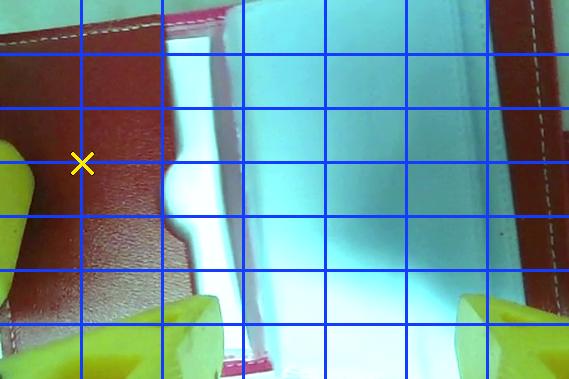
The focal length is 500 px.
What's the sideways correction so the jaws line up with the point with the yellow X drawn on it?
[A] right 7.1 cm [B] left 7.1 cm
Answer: B
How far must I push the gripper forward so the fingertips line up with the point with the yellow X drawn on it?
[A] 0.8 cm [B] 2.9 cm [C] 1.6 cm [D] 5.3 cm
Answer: D
